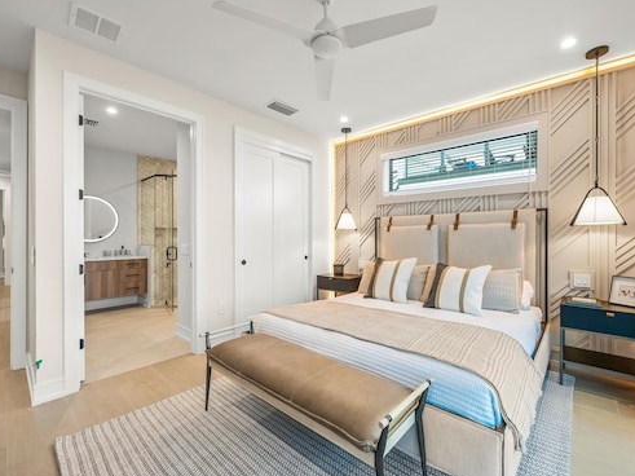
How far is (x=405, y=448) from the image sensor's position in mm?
1570

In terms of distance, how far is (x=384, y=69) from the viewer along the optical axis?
282cm

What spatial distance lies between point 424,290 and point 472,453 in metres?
1.79

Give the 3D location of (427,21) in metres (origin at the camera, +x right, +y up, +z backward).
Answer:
(0.60, 1.17, -1.65)

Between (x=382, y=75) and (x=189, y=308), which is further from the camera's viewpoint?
(x=189, y=308)

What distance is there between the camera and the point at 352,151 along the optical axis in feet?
15.4

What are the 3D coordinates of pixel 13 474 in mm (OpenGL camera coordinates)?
(-1576, -1235, -1717)

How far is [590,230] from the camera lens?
2.69m

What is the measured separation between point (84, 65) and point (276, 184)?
214 cm

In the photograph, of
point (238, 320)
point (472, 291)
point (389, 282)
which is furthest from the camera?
point (238, 320)

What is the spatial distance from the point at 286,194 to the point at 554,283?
328 cm

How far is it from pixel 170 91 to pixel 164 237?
3.41m

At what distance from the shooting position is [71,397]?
8.25ft

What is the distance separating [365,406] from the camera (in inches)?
52.8

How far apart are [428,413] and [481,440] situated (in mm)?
250

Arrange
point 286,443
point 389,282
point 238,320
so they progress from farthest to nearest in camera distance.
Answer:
point 238,320 → point 389,282 → point 286,443

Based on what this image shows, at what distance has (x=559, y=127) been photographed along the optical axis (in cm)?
288

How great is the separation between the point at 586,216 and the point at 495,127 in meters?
1.33

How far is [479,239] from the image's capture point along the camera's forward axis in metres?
3.12

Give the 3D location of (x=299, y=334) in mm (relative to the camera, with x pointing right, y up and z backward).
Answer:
(-116, -681, -2192)

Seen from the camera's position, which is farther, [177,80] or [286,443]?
[177,80]

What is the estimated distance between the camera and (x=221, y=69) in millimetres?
2952

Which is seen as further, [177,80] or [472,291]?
[177,80]
